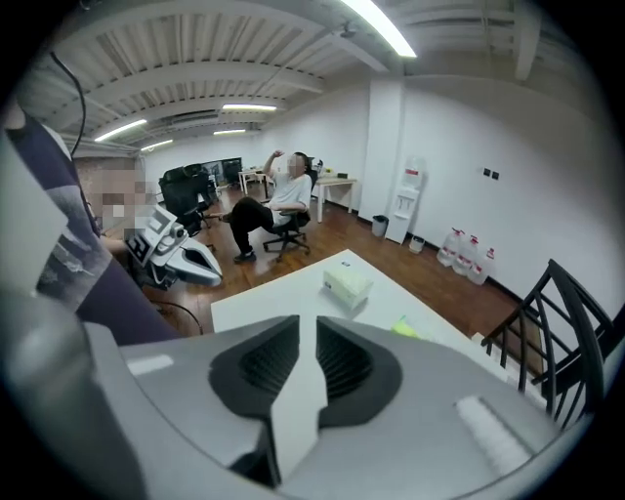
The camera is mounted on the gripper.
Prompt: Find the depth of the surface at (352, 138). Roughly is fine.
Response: Roughly 98 in from the viewpoint.

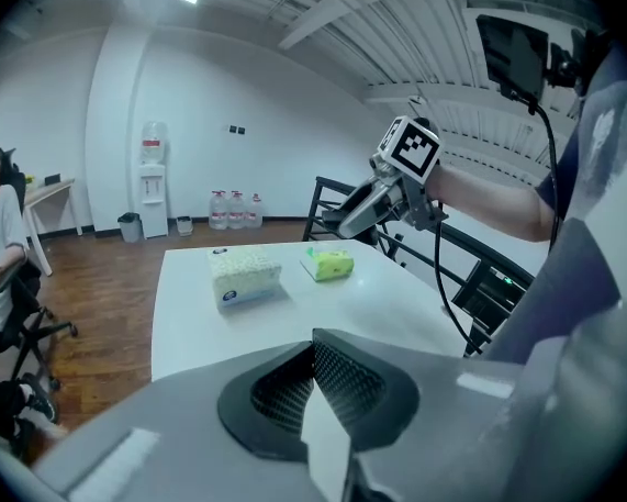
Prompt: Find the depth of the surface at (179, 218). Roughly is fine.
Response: Roughly 69 in from the viewpoint.

